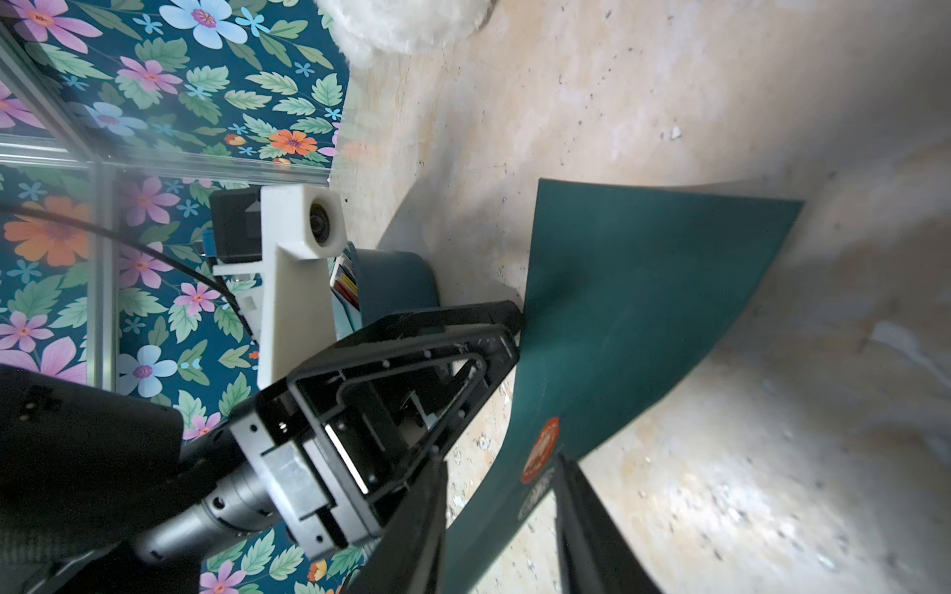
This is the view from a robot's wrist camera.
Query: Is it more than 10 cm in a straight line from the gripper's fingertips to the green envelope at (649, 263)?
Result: No.
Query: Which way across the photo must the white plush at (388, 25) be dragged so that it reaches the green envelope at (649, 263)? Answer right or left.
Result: Right.
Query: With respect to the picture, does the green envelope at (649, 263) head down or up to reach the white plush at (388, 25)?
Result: Up.
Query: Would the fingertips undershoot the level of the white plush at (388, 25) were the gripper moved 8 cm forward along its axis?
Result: Yes.
